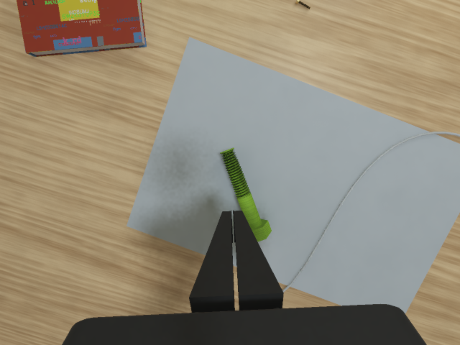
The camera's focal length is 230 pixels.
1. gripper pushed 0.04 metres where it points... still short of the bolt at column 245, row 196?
Yes
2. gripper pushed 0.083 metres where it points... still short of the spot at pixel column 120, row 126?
Yes
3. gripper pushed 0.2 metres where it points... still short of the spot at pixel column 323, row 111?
No
